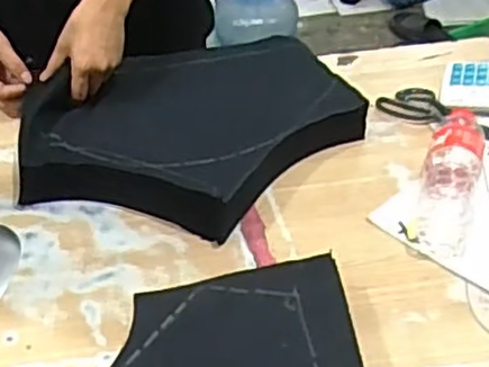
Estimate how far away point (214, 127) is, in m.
0.935
